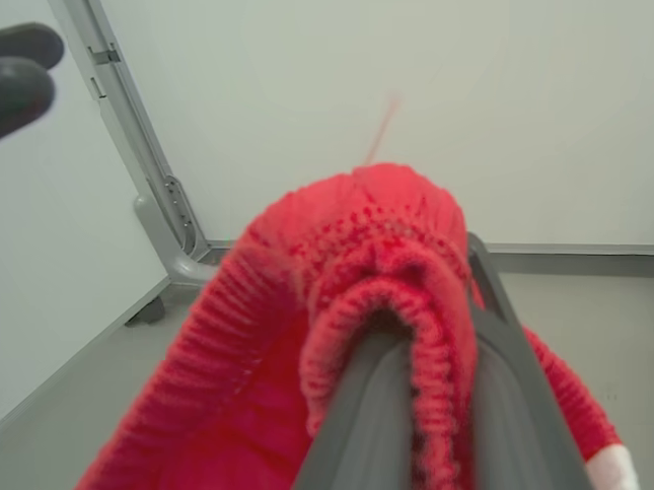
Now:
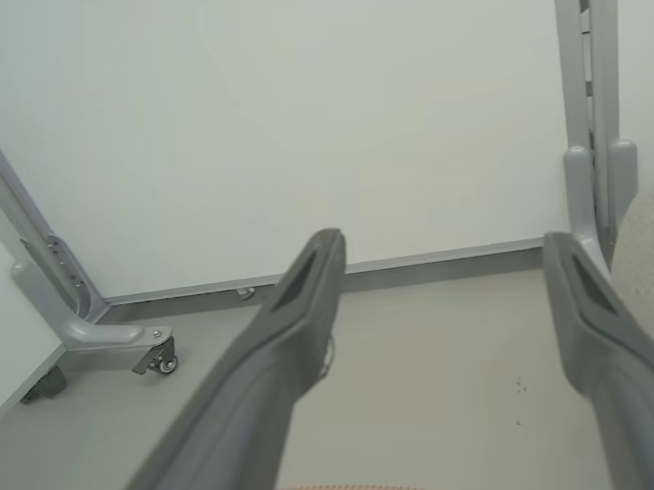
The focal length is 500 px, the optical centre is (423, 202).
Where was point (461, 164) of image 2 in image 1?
[570, 160]
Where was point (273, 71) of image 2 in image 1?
[398, 44]
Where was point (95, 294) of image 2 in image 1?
[200, 235]
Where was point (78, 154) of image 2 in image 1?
[204, 103]
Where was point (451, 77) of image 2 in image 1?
[576, 69]
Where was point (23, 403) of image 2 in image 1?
[127, 326]
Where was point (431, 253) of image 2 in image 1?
[523, 244]
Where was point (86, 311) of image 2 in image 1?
[190, 250]
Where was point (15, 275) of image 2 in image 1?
[137, 208]
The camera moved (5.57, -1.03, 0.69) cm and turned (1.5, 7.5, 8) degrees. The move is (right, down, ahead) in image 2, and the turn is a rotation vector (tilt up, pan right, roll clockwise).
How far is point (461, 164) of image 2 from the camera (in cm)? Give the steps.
In image 1: (570, 160)
Lens distortion: small
Without the rotation = (570, 160) rotated by (-1.5, -7.5, -8) degrees = (495, 159)
Disparity in x = 495 - 461 = 34 px
Pixels from centre = 495 - 423 = 72 px
Depth = (focal length * move right - pixels from centre * move ahead) / disparity = (500 * 5.57 - 72 * 0.69) / 34 = (2785 - 49.68) / 34 = 2735.32 / 34 = 80.5 cm
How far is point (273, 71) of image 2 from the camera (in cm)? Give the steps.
In image 1: (398, 44)
Lens distortion: small
Without the rotation = (398, 44) rotated by (-1.5, -7.5, -8) degrees = (311, 65)
Disparity in x = 311 - 273 = 38 px
Pixels from centre = 311 - 423 = -112 px
Depth = (focal length * move right - pixels from centre * move ahead) / disparity = (500 * 5.57 - (-112) * 0.69) / 38 = (2785 - (-77.28)) / 38 = 2862.28 / 38 = 75.3 cm
